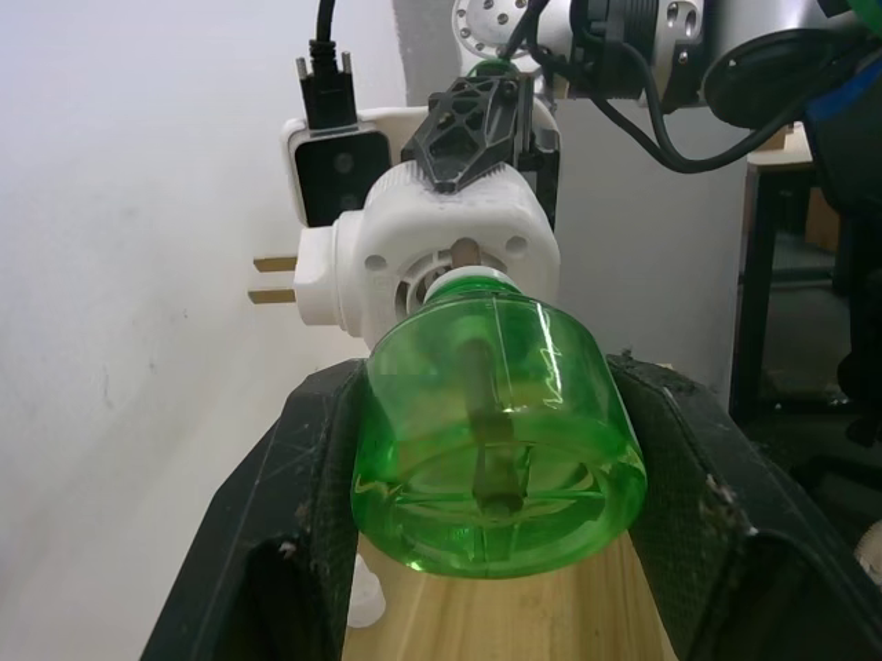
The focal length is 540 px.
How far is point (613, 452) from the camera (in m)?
0.072
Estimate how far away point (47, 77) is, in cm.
22.0
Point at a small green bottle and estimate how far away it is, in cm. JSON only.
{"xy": [500, 462], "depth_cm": 7.3}
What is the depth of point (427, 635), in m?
0.289
